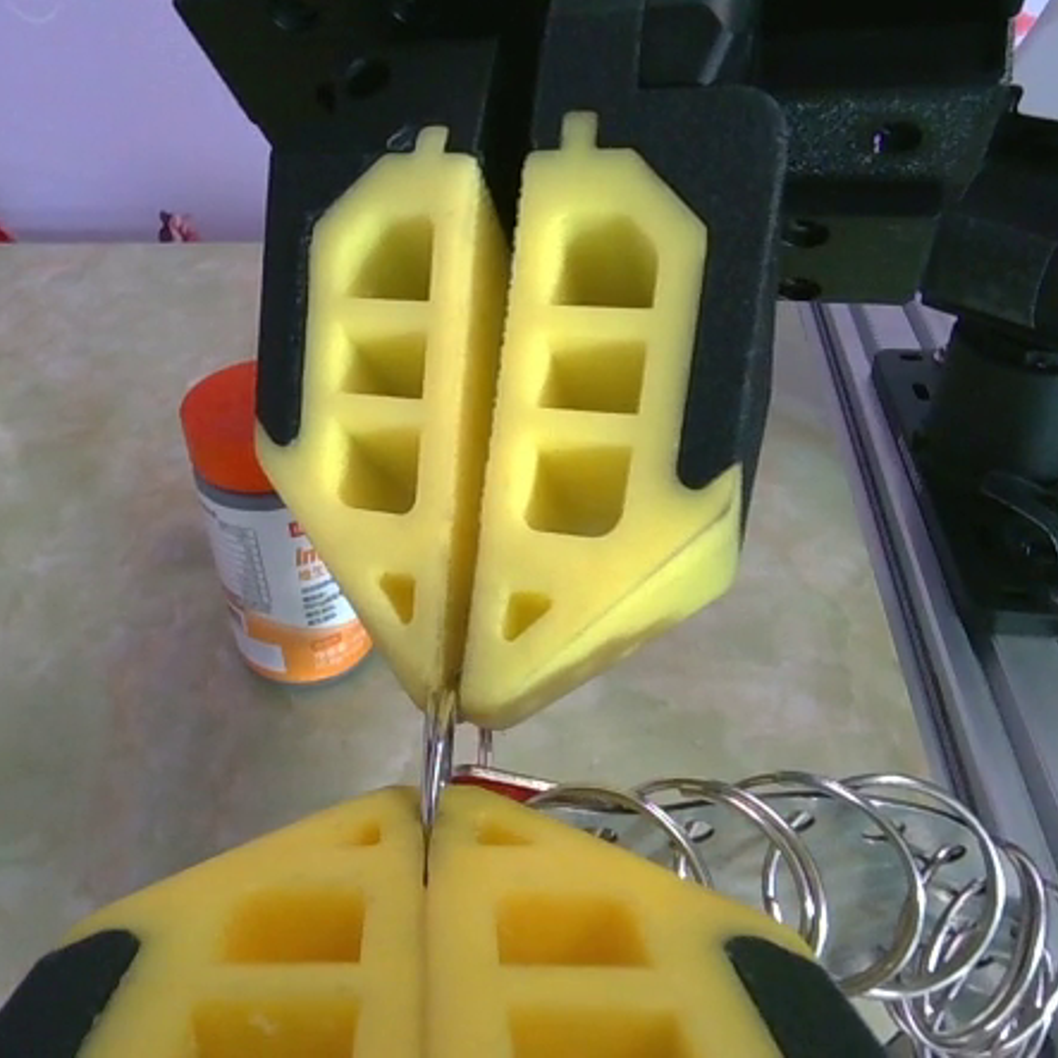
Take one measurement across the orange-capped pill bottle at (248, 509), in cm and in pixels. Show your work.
Actual span ≈ 11.3 cm
Edges: (196, 385), (320, 682)
Span in pixels = √((320 − 196)² + (682 − 385)²) = 322 px
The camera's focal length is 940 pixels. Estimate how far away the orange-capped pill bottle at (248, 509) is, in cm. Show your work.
Distance from the camera = focal length × actual span ÷ span in pixels = 940 × 11.3 ÷ 322 = 33.0 cm
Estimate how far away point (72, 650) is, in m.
0.364
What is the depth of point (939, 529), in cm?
37.2
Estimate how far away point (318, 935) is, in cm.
7.2
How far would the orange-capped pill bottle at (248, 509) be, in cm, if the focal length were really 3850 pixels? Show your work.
Distance from the camera = focal length × actual span ÷ span in pixels = 3850 × 11.3 ÷ 322 = 135.1 cm
